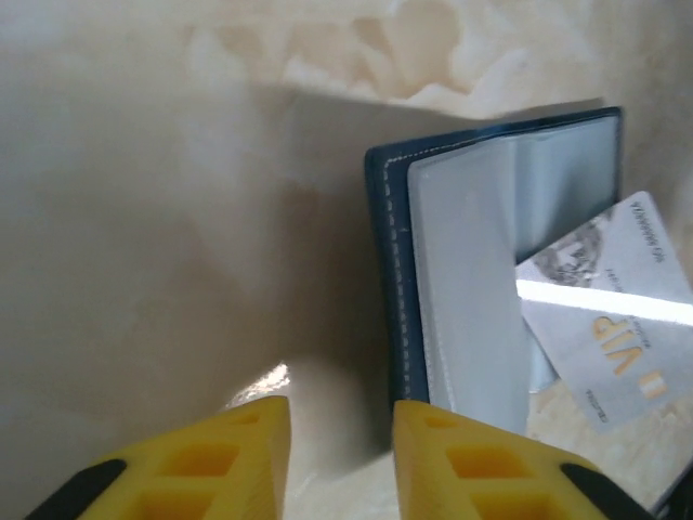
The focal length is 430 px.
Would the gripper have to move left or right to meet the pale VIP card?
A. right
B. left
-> A.
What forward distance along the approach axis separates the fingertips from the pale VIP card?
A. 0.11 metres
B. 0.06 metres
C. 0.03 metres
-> B.
